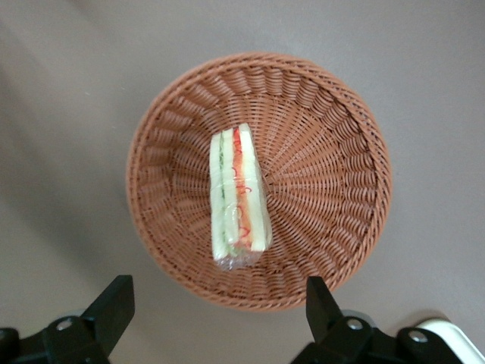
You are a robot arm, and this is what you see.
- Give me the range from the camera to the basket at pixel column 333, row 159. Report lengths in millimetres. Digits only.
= 351
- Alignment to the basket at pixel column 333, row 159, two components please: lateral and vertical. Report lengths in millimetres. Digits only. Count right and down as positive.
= +120, -52
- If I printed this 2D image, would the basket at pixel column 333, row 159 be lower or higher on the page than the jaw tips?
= higher
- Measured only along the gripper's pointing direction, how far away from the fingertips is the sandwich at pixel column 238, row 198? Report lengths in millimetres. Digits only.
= 126
